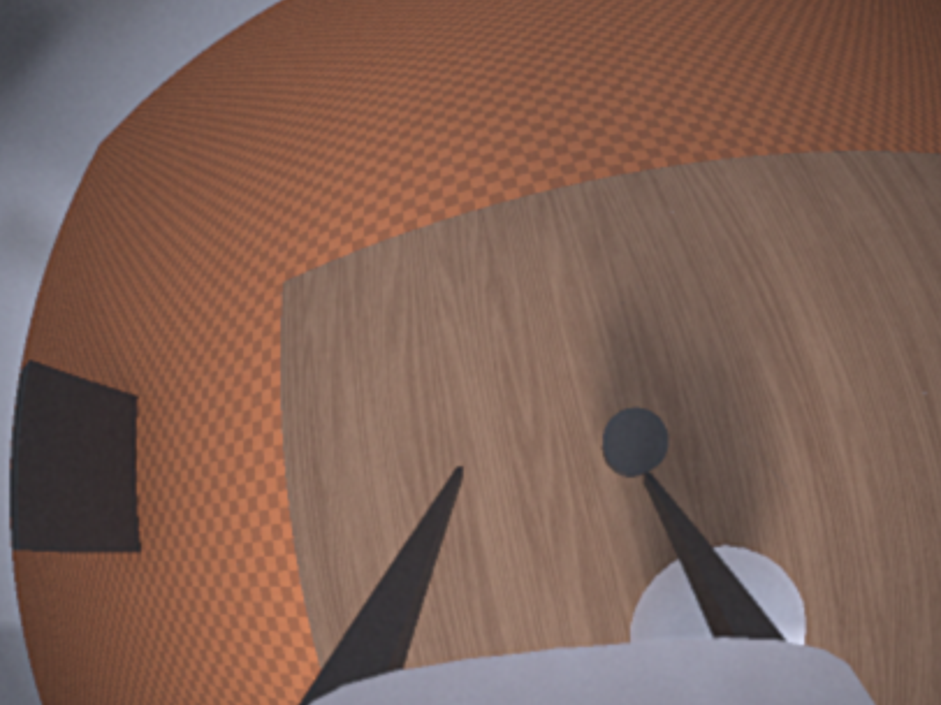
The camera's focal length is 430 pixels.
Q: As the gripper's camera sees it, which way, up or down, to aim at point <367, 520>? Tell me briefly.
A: Down, in the camera frame.
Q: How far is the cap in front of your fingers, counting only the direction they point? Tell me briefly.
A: Approx. 0.3 inches.
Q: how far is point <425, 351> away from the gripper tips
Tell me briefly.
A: Close to 3.9 inches.
